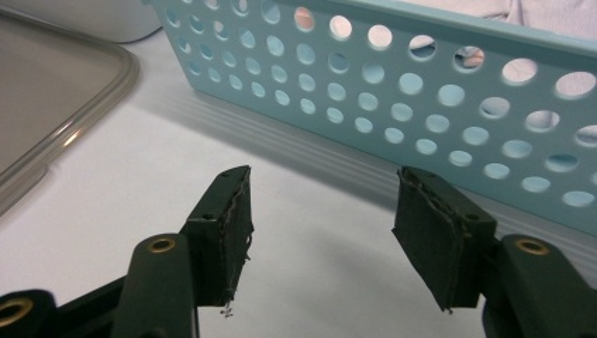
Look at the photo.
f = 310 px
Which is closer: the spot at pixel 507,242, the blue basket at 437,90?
the spot at pixel 507,242
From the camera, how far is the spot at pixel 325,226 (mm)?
around 141 millimeters
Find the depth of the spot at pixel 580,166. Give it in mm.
around 109 millimeters
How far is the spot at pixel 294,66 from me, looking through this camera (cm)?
around 13.8 centimeters
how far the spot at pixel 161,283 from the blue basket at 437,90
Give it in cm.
around 10.8 centimeters
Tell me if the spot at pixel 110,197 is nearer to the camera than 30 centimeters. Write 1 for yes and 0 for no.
1
